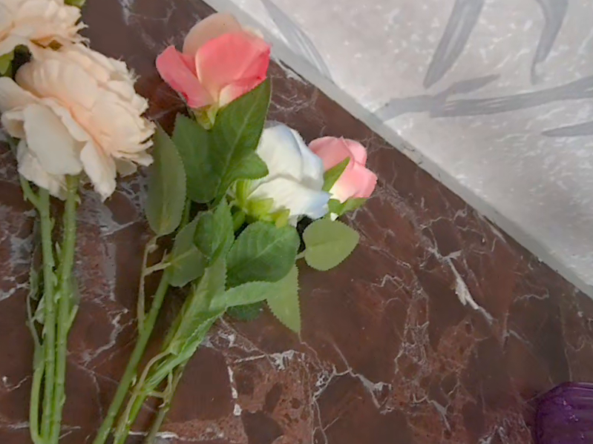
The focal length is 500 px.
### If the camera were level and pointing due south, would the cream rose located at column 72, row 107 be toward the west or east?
East

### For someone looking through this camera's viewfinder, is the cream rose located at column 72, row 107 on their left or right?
Left

